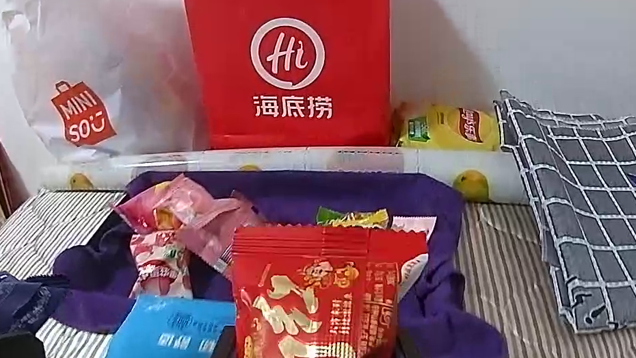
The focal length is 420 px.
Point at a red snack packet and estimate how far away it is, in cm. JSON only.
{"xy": [316, 294], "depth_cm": 10.4}
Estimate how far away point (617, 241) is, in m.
0.33
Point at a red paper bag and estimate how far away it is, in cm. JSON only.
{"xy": [289, 29], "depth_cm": 41.7}
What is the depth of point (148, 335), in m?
0.25
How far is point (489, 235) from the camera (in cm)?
41.3
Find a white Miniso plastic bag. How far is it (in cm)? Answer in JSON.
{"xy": [100, 87], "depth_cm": 45.1}
